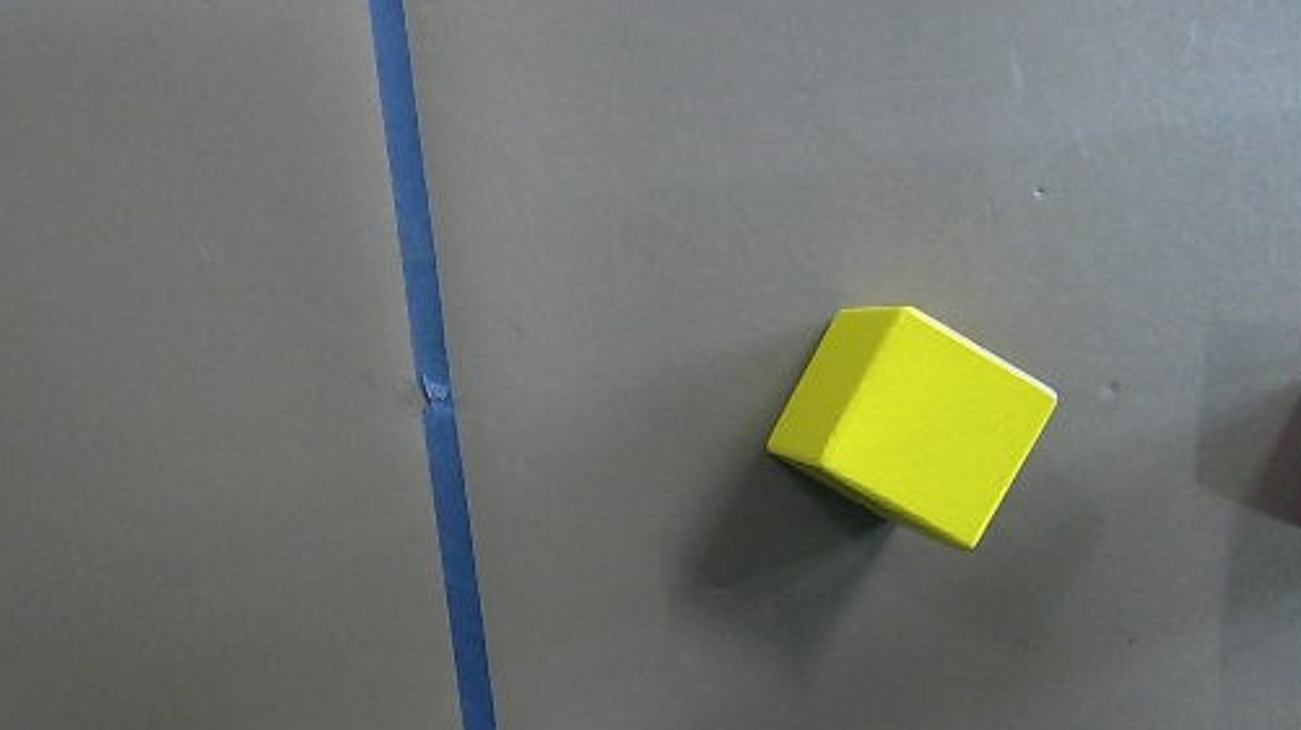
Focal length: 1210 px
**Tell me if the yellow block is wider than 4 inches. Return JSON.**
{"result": false}

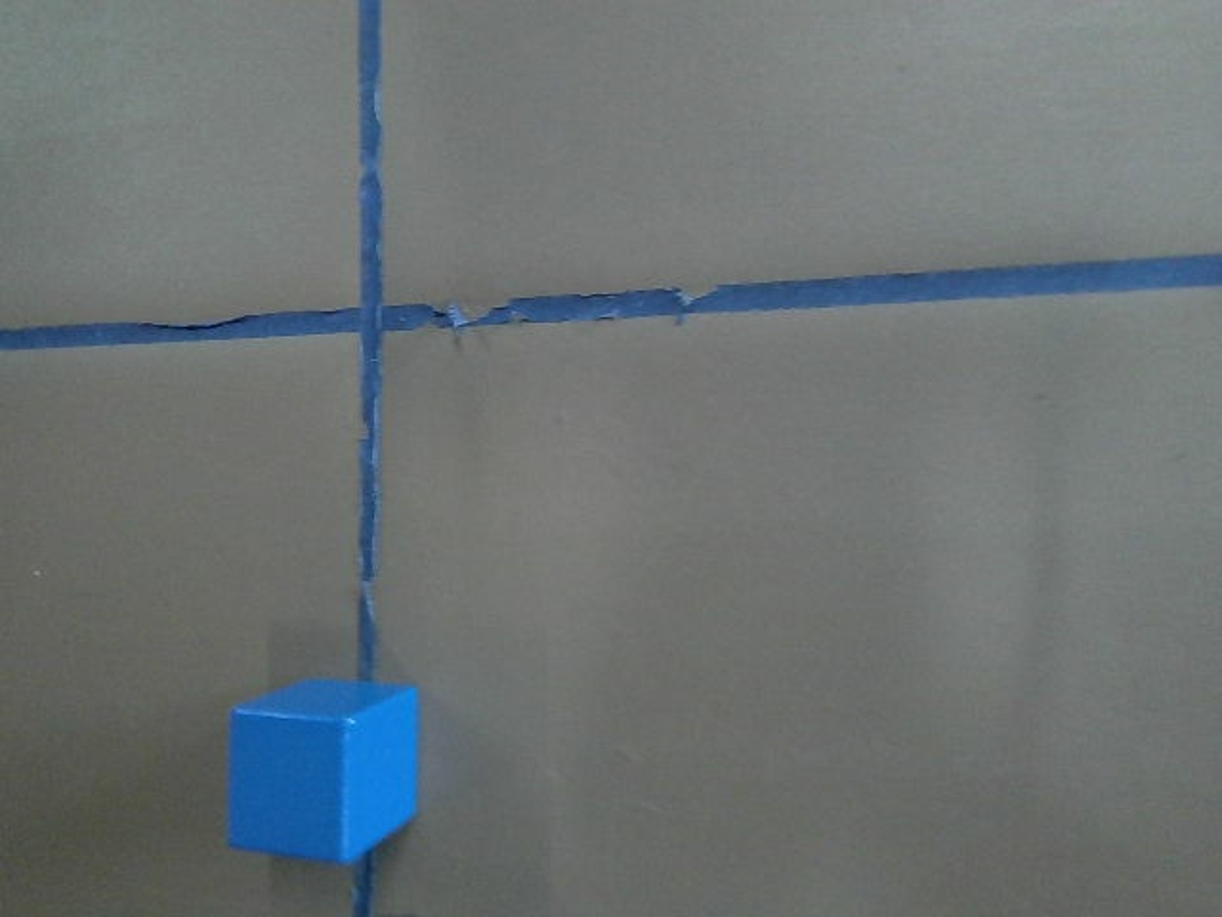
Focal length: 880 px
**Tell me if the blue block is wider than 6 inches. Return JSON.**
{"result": false}

